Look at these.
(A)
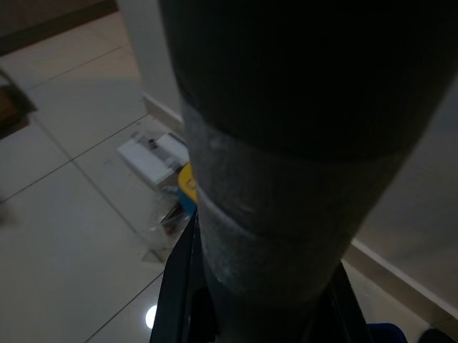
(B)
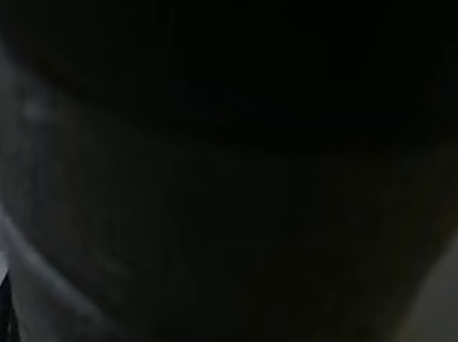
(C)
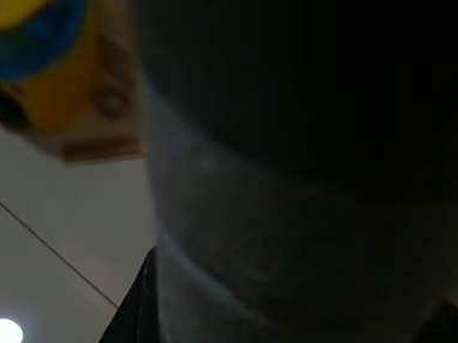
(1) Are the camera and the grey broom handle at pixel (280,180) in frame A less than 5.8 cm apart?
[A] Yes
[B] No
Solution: A
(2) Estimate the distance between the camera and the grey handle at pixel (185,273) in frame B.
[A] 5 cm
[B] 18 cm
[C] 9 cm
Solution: A
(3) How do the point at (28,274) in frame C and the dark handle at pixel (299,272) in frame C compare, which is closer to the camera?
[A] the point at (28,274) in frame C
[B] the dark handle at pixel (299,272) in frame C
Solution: B
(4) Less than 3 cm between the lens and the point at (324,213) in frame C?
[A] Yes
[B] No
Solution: B
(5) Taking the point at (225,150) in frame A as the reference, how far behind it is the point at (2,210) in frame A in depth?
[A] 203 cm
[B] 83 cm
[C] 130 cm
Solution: B
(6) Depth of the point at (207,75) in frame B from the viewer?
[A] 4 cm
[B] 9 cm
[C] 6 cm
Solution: A
